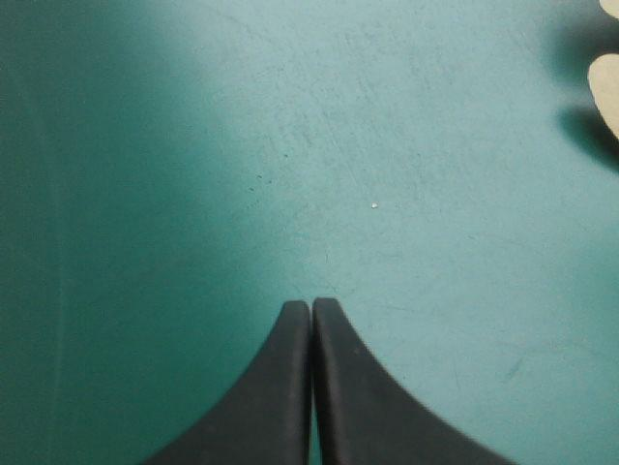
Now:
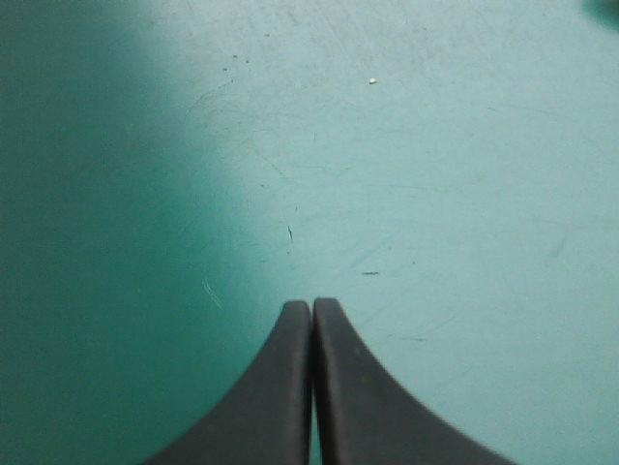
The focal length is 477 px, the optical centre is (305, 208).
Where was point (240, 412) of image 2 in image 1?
on the gripper
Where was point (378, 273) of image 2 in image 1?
hidden
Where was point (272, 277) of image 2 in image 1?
hidden
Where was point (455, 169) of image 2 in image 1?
[430, 295]
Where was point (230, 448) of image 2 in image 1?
on the gripper
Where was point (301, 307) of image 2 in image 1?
on the gripper
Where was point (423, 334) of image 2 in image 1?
hidden
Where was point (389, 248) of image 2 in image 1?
hidden
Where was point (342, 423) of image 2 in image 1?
on the gripper
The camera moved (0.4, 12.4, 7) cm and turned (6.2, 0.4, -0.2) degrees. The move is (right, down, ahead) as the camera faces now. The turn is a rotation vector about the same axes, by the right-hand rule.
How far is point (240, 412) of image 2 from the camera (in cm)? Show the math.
In image 1: it moves with the camera, so can't triangulate
Depth ≈ 7.1 cm
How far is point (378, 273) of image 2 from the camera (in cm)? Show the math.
In image 1: hidden, so can't triangulate
Depth ≈ 24.7 cm
